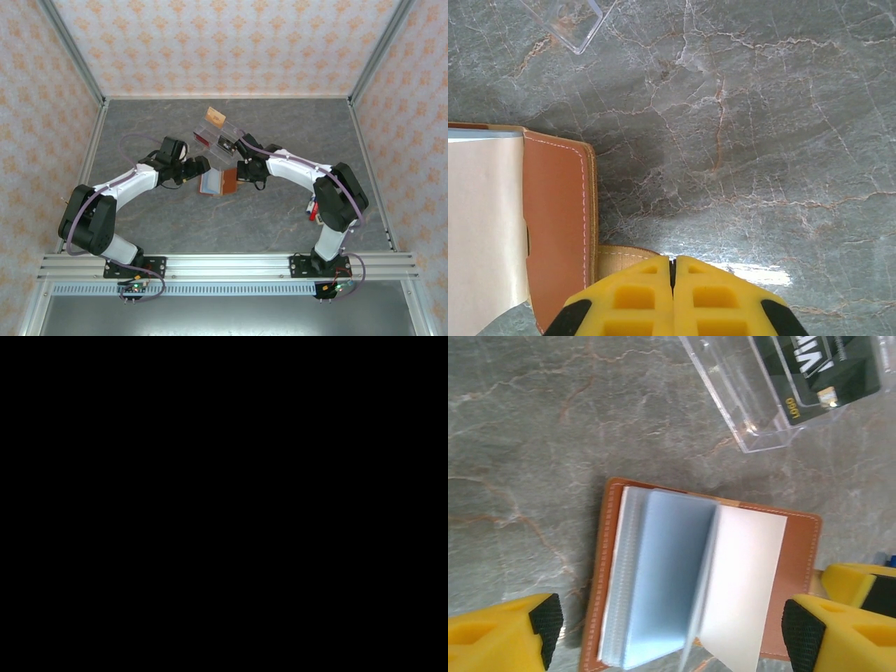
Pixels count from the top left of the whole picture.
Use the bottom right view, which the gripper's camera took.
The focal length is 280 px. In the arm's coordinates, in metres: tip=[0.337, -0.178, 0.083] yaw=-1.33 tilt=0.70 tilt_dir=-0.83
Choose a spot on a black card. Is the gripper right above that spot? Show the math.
Black card: pixel (826, 367)
Going straight down, the gripper lands at: (605, 561)
Error right in the picture ~ 0.129 m
Error up in the picture ~ 0.105 m
Picture right, in the arm's axes = (cos(yaw), sin(yaw)) = (cos(-1.33), sin(-1.33)) = (0.238, -0.971)
Picture up, in the arm's axes = (-sin(yaw), cos(yaw)) = (0.971, 0.238)
Move = error right * picture right + error up * picture up = 0.129 * (0.238, -0.971) + 0.105 * (0.971, 0.238) = (0.133, -0.100) m
Goal = tip + move = (0.337, -0.178) + (0.133, -0.100) = (0.470, -0.278) m
Distance to move = sqrt(0.133**2 + (-0.100)**2) = 0.166 m
Lined up (within 0.02 m)? 0.166 >= 0.02, so no
